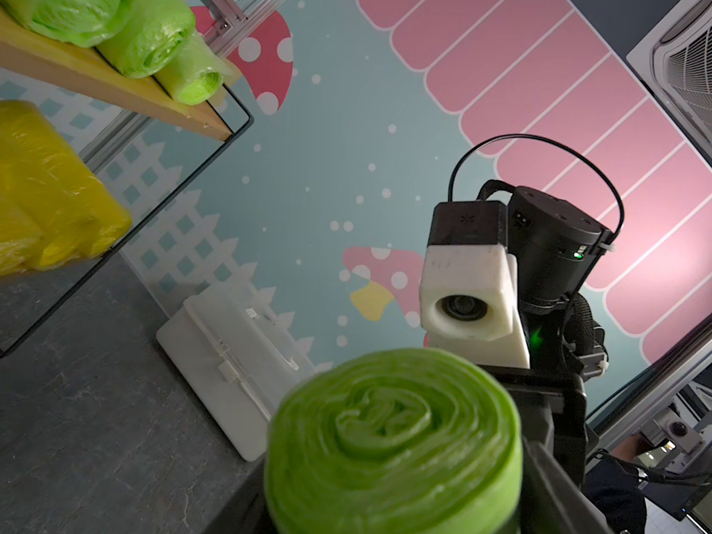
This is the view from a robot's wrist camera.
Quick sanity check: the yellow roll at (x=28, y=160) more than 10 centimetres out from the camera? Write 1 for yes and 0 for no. 1
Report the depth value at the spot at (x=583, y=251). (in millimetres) 211 millimetres
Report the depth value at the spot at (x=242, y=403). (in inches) 23.6 inches
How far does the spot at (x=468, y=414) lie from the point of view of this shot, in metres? 0.071 metres
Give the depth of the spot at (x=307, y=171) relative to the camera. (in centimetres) 76.8 centimetres
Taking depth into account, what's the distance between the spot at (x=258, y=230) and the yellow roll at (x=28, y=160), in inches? 18.3 inches
